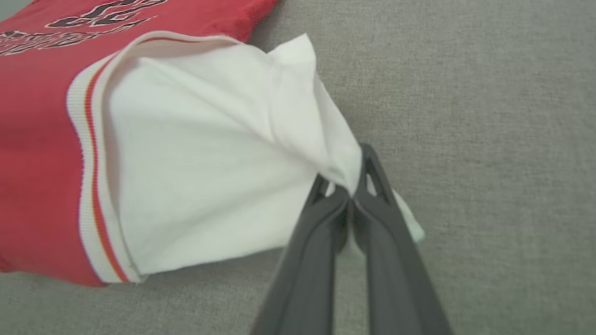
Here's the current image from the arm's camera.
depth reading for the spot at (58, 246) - 14.2 centimetres.
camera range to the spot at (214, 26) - 22.1 centimetres.
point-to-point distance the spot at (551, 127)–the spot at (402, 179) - 8.4 centimetres.
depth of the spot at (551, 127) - 15.3 centimetres.
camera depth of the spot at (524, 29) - 19.0 centimetres.
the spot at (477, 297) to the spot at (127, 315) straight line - 16.1 centimetres.
